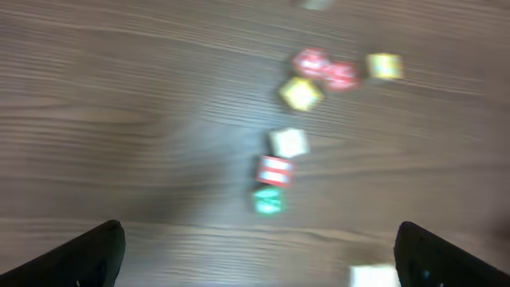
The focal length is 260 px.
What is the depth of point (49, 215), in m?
0.27
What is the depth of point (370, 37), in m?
0.36
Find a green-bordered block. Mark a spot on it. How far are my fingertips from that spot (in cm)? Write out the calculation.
Where the fingertips would meet: pixel (253, 235), depth ≈ 9.5 cm
Green-bordered block: pixel (268, 196), depth ≈ 29.4 cm
Ahead = object depth - fingertip depth = 29.4 - 9.5 = 19.9 cm
Right of the fingertips ≈ 1.5 cm
Down from the fingertips ≈ 2.6 cm
Straight-line distance = sqrt(ahead^2 + right^2 + down^2) = sqrt(19.9^2 + 1.5^2 + 2.6^2) = 20.1 cm
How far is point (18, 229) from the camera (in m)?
0.26
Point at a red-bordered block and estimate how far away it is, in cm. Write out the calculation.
Position in the image: (275, 167)
Edges: (259, 168), (292, 174)
Size in the image = sqrt((292 - 259)^2 + (174 - 168)^2) = 34 px
True size ≈ 3.9 cm
Depth = focal length * true size / size in the image = 260 * 3.9 / 34 = 29.8 cm
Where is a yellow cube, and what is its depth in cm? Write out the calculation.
Position in the image: (301, 95)
Edges: (289, 80), (312, 106)
Size in the image = sqrt((312 - 289)^2 + (106 - 80)^2) = 35 px
True size ≈ 4.0 cm
Depth = focal length * true size / size in the image = 260 * 4.0 / 35 = 29.7 cm
